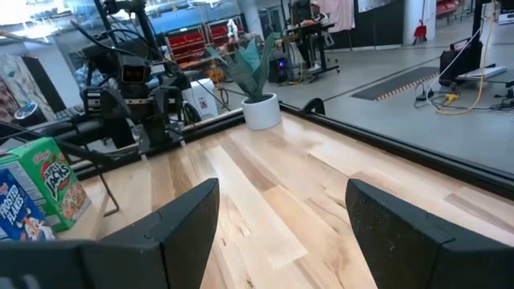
Straight-line range from the fingertips to the blue cereal box located at (24, 225): 12 inches.
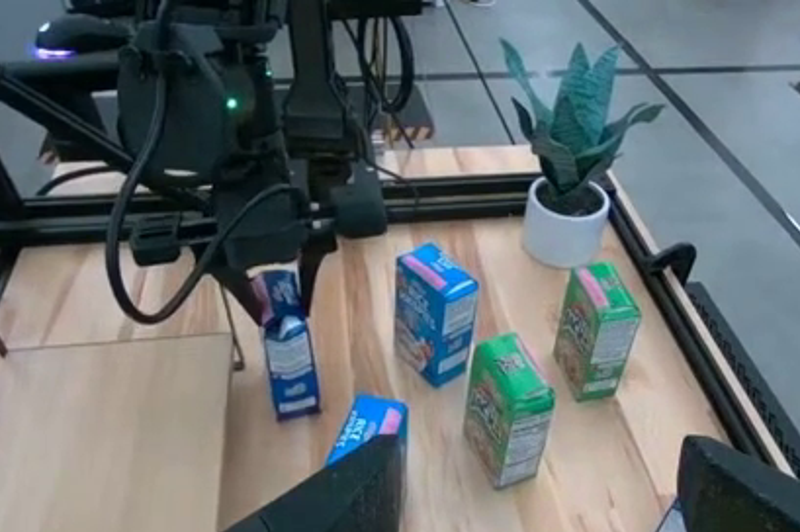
Straight-line range from the fingertips to the green cereal box located at (509, 407): 15 inches.
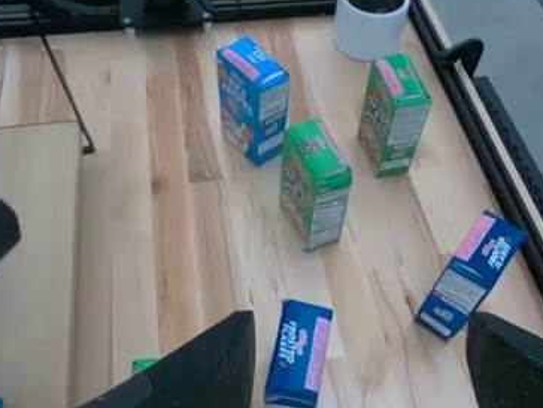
Straight-line range from the fingertips to the green cereal box located at (315, 172): 13 inches.
